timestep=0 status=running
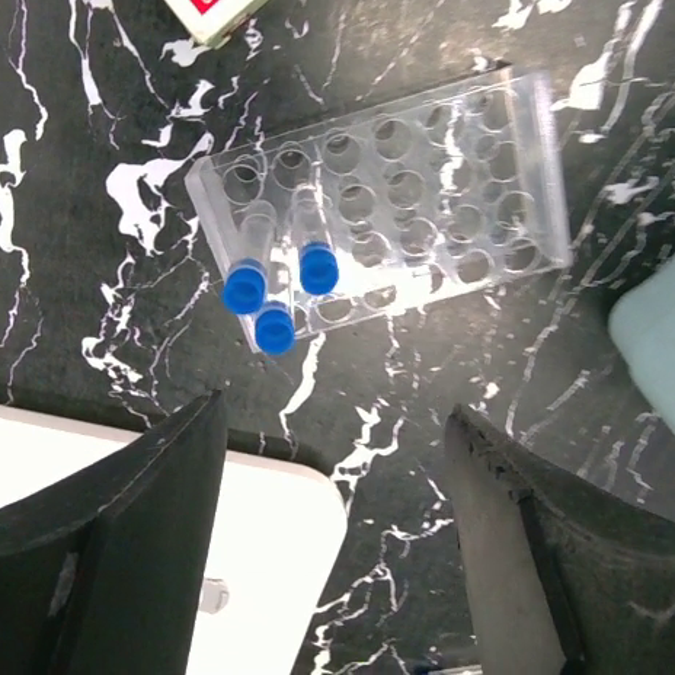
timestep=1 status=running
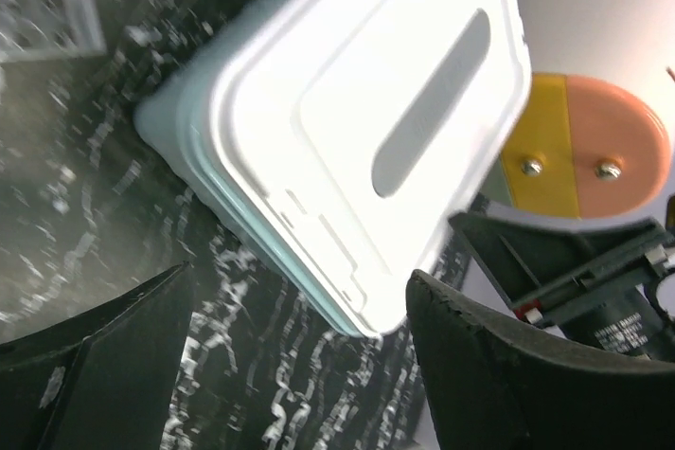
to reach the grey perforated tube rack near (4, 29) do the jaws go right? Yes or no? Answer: No.
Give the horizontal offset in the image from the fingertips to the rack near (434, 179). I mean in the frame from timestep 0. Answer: 40 millimeters to the right.
